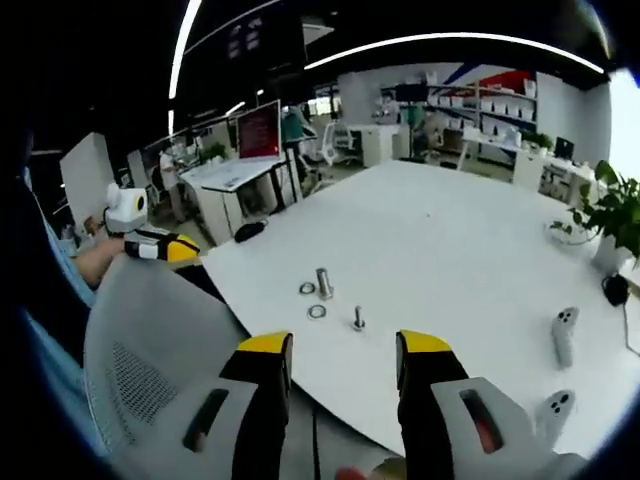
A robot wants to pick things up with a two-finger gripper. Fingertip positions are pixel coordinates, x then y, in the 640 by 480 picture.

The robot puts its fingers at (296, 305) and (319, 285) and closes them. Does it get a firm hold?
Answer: No

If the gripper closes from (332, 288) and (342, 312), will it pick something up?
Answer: No

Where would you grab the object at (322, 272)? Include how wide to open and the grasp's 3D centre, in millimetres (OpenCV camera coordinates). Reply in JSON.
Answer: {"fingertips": [[312, 292], [333, 273]], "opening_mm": 61, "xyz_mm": [-20, 81, 402]}

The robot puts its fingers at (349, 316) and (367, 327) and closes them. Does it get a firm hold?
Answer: Yes

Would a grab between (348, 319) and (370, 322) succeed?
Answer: Yes

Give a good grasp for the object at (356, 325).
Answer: [[349, 321], [369, 320]]

